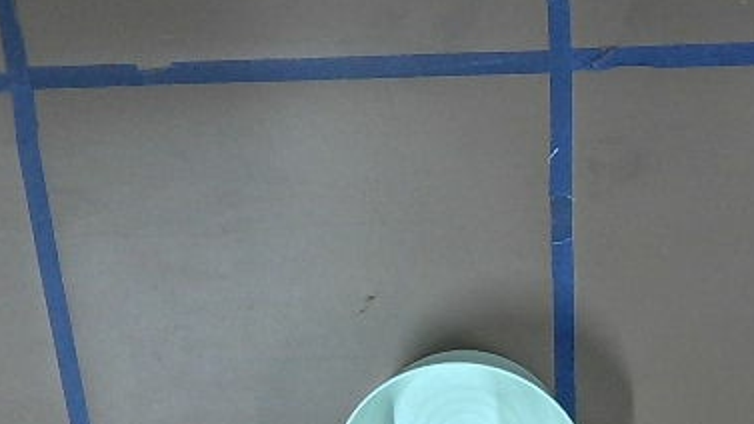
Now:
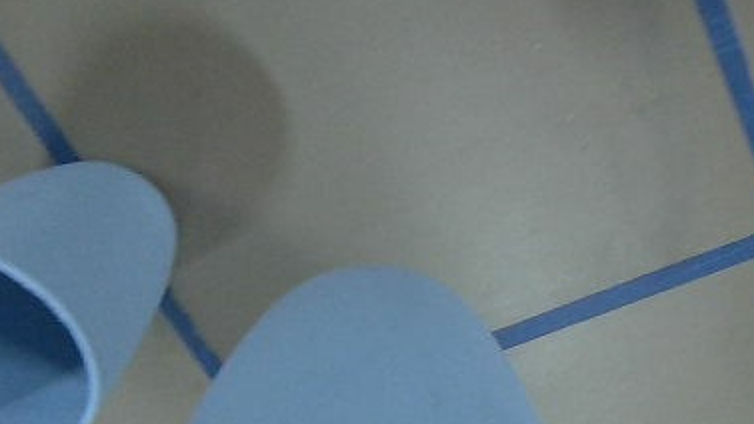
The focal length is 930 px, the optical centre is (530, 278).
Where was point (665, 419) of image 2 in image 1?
[396, 203]
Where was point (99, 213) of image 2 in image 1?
out of view
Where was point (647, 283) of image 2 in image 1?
[423, 61]
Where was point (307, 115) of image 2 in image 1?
out of view
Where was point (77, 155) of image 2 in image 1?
out of view
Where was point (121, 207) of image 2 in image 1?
out of view
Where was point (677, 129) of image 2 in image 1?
out of view
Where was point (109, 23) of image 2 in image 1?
out of view
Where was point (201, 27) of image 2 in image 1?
out of view
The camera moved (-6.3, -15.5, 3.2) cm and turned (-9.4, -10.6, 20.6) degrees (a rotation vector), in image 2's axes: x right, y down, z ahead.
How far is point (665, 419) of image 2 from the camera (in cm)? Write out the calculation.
Match in image 1: (396, 203)
Lens distortion: small
With the camera's turn undone = (396, 203) rotated by (9.4, 10.6, -20.6) degrees = (519, 73)
Parallax in y = 73 - 419 = -346 px
Pixels from centre = 73 - 278 = -205 px
Depth = (focal length * move down - pixels from centre * move ahead) / parallax = (930 * (-15.5) - (-205) * 3.2) / (-346) = (-14415 - (-656)) / (-346) = -13759 / (-346) = 39.8 cm
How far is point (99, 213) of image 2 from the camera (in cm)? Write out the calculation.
Match in image 1: out of view, so can't triangulate
Estimated depth: about 30.8 cm
